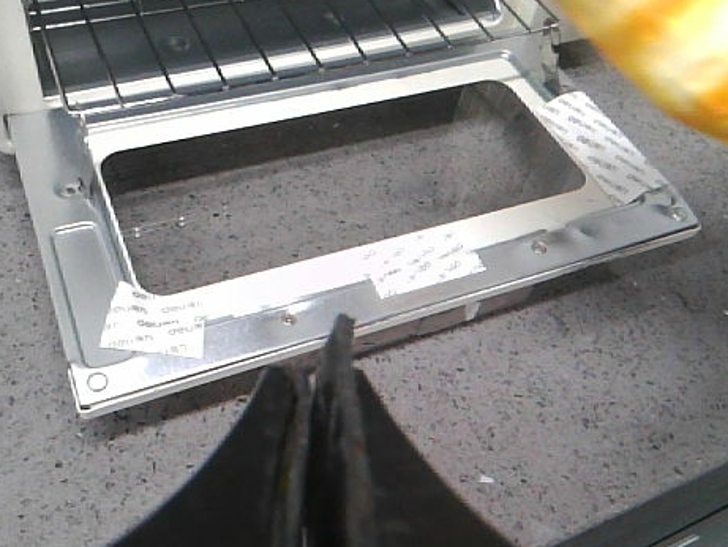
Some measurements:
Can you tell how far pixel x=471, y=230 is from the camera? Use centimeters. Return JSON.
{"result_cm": 35.1}

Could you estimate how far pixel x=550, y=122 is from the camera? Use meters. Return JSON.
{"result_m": 0.408}

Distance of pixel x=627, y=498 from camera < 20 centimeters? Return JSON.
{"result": false}

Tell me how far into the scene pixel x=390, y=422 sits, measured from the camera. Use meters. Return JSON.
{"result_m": 0.100}

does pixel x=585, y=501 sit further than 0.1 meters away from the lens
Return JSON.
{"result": true}

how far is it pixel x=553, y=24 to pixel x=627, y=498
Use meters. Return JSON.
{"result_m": 0.274}

